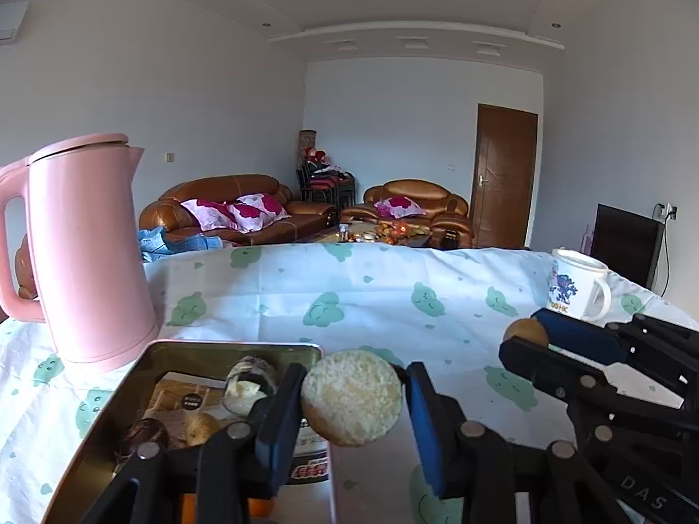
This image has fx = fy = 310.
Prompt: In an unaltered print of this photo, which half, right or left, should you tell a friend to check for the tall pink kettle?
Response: left

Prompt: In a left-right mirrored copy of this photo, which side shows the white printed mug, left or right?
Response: left

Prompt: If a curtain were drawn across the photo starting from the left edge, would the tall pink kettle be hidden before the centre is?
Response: yes

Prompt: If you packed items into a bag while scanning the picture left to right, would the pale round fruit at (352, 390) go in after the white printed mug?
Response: no

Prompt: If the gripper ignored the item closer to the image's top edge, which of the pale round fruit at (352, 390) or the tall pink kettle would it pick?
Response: the pale round fruit

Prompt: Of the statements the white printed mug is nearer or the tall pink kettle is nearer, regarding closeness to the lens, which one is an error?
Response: the white printed mug is nearer

